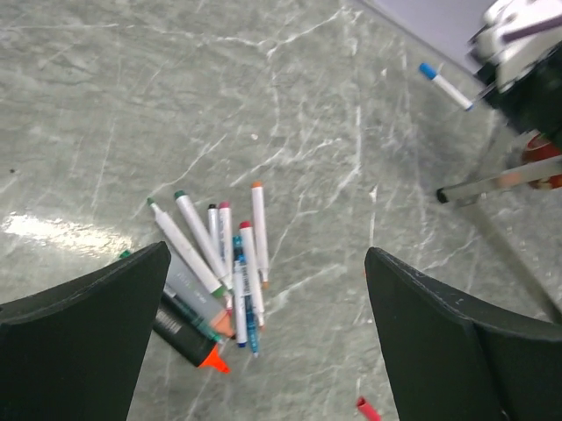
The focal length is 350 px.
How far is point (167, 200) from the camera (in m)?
0.331
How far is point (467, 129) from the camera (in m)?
0.582
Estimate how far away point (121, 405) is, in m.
0.108
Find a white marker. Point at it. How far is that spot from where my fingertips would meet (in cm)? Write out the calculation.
Where the fingertips would meet: at (266, 253), depth ≈ 14.9 cm
White marker: at (262, 254), depth ≈ 35.4 cm
Forward = object depth - fingertip depth = 35.4 - 14.9 = 20.5 cm
Right of the fingertips ≈ -1.2 cm
Down from the fingertips ≈ 2.6 cm
Straight-line distance = √(forward² + right² + down²) = √(20.5² + (-1.2)² + 2.6²) = 20.7 cm
